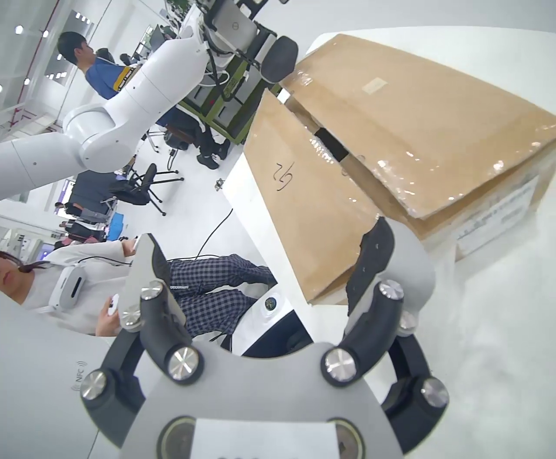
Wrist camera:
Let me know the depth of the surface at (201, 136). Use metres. Roughly 1.83 meters.
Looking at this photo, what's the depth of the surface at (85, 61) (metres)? It's about 1.28 meters away.
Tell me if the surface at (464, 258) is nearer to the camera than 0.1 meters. No
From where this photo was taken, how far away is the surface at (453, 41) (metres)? It's about 0.32 meters away.
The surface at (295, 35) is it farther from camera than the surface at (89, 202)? No
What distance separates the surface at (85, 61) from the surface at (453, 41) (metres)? Close to 1.99 meters.
